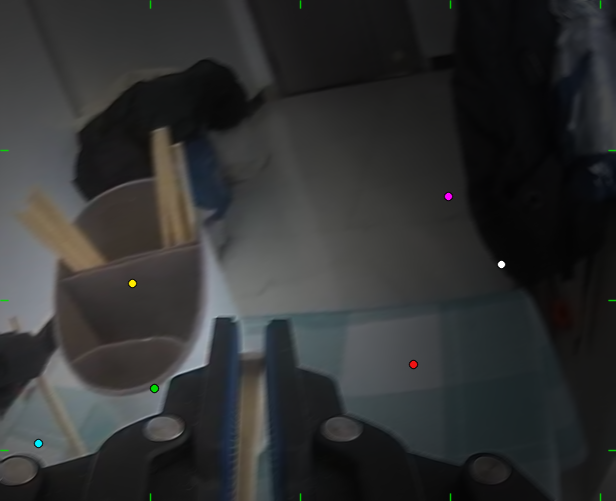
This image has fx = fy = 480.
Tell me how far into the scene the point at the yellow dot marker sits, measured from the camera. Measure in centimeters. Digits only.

28.1

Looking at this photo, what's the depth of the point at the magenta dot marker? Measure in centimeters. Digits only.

130.9

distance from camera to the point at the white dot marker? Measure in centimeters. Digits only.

56.1

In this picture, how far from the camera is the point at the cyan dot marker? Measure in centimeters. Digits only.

34.4

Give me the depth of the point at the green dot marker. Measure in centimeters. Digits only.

24.0

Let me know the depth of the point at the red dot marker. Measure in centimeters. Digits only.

33.6

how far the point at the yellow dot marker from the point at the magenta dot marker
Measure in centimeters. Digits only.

115.9

